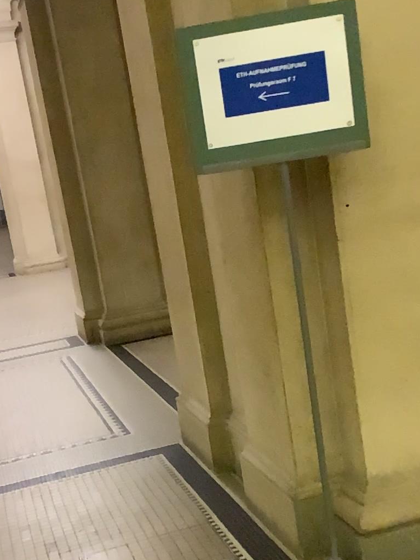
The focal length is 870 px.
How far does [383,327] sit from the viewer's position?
9.58 ft

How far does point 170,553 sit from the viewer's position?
3.31m

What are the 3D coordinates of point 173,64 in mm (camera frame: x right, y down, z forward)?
(-153, -906, 3781)

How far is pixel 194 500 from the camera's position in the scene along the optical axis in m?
3.83

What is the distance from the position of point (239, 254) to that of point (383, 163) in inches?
26.2

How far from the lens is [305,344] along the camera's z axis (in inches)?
116

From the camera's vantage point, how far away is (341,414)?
2952 mm

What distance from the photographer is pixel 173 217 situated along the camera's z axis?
13.5 ft

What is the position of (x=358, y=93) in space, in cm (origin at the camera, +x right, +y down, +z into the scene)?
(42, -52, 252)

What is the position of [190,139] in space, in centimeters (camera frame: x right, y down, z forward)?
(-8, -57, 362)

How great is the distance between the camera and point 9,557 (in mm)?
3465

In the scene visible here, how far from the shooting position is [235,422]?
3967 mm

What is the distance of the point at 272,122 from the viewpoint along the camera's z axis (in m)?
2.51

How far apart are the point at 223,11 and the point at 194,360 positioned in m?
1.91
